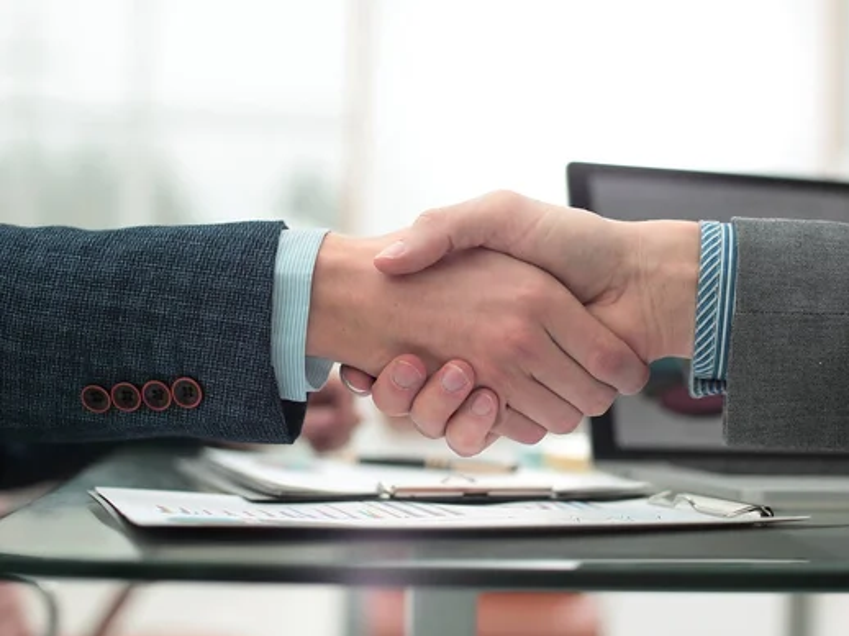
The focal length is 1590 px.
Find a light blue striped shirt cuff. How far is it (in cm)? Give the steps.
Location: (713, 308)
Edge pixels: (707, 395), (720, 223)
Apparent size = sqrt((720 - 707)^2 + (395 - 223)^2) = 172 px
True size: about 8.4 cm
Distance = focal length * true size / apparent size = 1590 * 8.4 / 172 = 77.7 cm
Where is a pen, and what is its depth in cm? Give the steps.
Location: (441, 464)
Edge pixels: (359, 458), (517, 467)
Apparent size = sqrt((517 - 359)^2 + (467 - 458)^2) = 158 px
True size: about 8.9 cm
Distance = focal length * true size / apparent size = 1590 * 8.9 / 158 = 89.6 cm
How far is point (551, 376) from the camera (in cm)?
83.9
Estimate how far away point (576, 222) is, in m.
0.826
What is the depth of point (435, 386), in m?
0.831
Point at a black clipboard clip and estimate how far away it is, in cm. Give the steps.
Location: (710, 505)
Edge pixels: (649, 497), (774, 513)
Apparent size = sqrt((774 - 649)^2 + (513 - 497)^2) = 126 px
True size: about 5.3 cm
Distance = focal length * true size / apparent size = 1590 * 5.3 / 126 = 66.9 cm
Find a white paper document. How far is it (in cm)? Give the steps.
Location: (399, 512)
Edge pixels: (94, 492), (792, 517)
Apparent size = sqrt((792 - 94)^2 + (517 - 492)^2) = 698 px
True size: about 27.5 cm
Distance = focal length * true size / apparent size = 1590 * 27.5 / 698 = 62.6 cm
